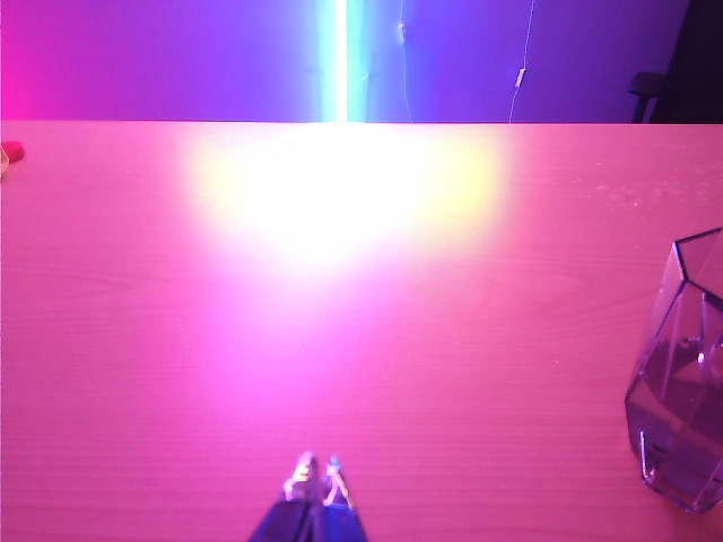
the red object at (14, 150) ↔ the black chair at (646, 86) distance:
1.449 metres
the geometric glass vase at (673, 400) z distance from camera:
0.202 metres
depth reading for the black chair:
1.387 metres
